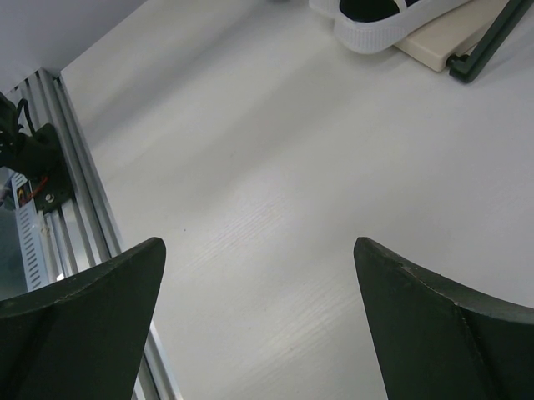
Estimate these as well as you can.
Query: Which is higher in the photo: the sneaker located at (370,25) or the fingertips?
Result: the sneaker located at (370,25)
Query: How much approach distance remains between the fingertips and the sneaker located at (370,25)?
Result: roughly 301 millimetres
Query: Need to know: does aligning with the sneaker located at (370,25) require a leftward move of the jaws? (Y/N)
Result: N
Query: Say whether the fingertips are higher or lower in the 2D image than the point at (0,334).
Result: higher
